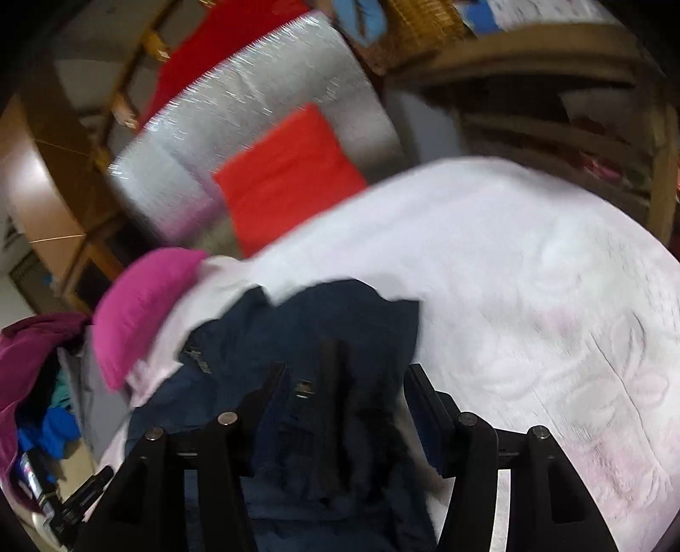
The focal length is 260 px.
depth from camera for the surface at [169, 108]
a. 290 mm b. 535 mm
b.
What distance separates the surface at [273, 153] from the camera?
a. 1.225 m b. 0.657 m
b.
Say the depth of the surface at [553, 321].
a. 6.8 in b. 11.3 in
a.
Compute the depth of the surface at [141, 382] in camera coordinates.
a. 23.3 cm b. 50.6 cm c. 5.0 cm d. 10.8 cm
b.
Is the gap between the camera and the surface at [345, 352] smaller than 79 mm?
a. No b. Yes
a.
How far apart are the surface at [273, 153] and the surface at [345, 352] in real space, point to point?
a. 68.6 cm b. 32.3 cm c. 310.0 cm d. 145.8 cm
a.
